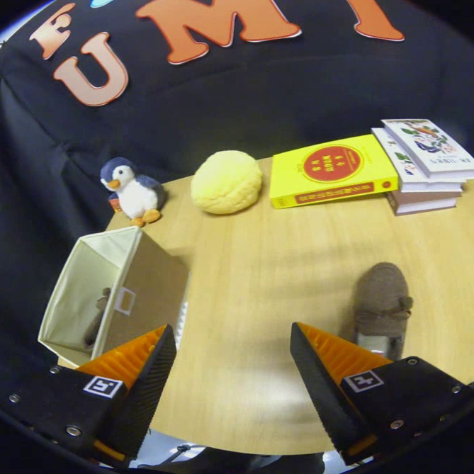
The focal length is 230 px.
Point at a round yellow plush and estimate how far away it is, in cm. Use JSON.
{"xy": [226, 183], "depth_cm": 45.3}
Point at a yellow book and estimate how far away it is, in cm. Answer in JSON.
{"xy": [339, 169], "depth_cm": 41.7}
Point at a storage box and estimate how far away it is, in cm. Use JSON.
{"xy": [144, 277], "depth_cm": 33.1}
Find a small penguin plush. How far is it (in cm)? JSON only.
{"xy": [137, 188], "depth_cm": 57.1}
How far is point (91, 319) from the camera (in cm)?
38.3
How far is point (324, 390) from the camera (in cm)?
7.2
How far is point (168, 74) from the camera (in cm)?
47.2
